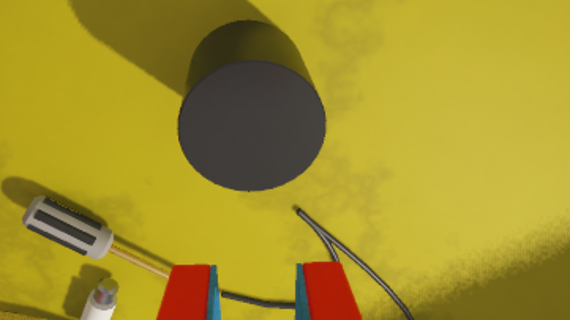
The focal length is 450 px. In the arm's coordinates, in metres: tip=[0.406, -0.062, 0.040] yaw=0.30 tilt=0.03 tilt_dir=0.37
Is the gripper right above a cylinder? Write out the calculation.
Cylinder: at (250, 109)
Going straight down, the gripper lands at: (245, 139)
Offset right in the image ≈ 0.003 m
Offset up in the image ≈ 0.013 m
Image right, in the arm's axes = (cos(yaw), sin(yaw)) = (cos(0.30), sin(0.30)) = (0.955, 0.296)
Image up, in the arm's axes = (-sin(yaw), cos(yaw)) = (-0.296, 0.955)
Move = offset right × image right + offset up × image up = 0.003 × (0.955, 0.296) + 0.013 × (-0.296, 0.955) = (-0.001, 0.013) m
New position = tip + move = (0.406, -0.062) + (-0.001, 0.013) = (0.405, -0.049) m
Length of the move = √((-0.001)² + 0.013²) = 0.013 m
Lined up (within 0.02 m)? 0.013 < 0.02, so yes
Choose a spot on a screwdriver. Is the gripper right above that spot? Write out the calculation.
Screwdriver: at (78, 232)
Going straight down, the gripper lands at: (245, 139)
Offset right in the image ≈ -0.094 m
Offset up in the image ≈ -0.079 m
Image right, in the arm's axes = (cos(yaw), sin(yaw)) = (cos(0.30), sin(0.30)) = (0.955, 0.296)
Image up, in the arm's axes = (-sin(yaw), cos(yaw)) = (-0.296, 0.955)
Move = offset right × image right + offset up × image up = -0.094 × (0.955, 0.296) + (-0.079) × (-0.296, 0.955) = (-0.066, -0.103) m
New position = tip + move = (0.406, -0.062) + (-0.066, -0.103) = (0.340, -0.165) m
Length of the move = √((-0.066)² + (-0.103)²) = 0.122 m
Lined up (within 0.02 m)? 0.122 ≥ 0.02, so no
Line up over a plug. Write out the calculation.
Plug: at (98, 309)
Going straight down, the gripper lands at: (245, 139)
Offset right in the image ≈ -0.095 m
Offset up in the image ≈ -0.140 m
Image right, in the arm's axes = (cos(yaw), sin(yaw)) = (cos(0.30), sin(0.30)) = (0.955, 0.296)
Image up, in the arm's axes = (-sin(yaw), cos(yaw)) = (-0.296, 0.955)
Move = offset right × image right + offset up × image up = -0.095 × (0.955, 0.296) + (-0.140) × (-0.296, 0.955) = (-0.049, -0.162) m
New position = tip + move = (0.406, -0.062) + (-0.049, -0.162) = (0.357, -0.224) m
Length of the move = √((-0.049)² + (-0.162)²) = 0.169 m
Already lined up (within 0.02 m)? 0.169 ≥ 0.02, so no
